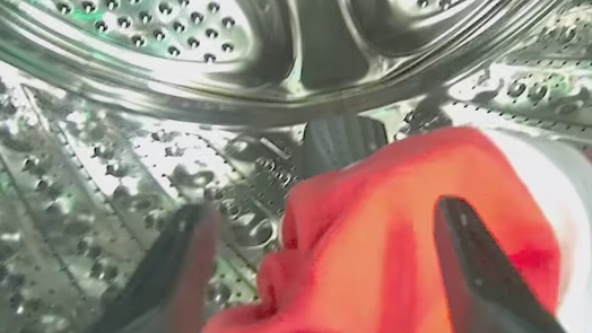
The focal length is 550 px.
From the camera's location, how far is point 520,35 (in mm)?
367

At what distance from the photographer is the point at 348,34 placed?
15.90 inches

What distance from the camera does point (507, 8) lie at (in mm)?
372

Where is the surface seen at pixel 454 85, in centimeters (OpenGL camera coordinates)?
(11.7, 5.9, -39.7)

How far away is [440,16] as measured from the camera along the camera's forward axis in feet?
1.289

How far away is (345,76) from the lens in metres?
0.417

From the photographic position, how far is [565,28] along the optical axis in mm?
339

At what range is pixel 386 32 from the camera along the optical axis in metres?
0.403

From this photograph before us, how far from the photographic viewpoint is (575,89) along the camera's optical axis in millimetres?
316

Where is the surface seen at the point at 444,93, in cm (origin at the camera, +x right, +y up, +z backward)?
(11.0, 5.4, -39.9)

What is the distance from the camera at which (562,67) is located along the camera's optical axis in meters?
0.330

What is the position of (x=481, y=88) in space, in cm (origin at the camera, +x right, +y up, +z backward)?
(13.2, 5.5, -38.0)
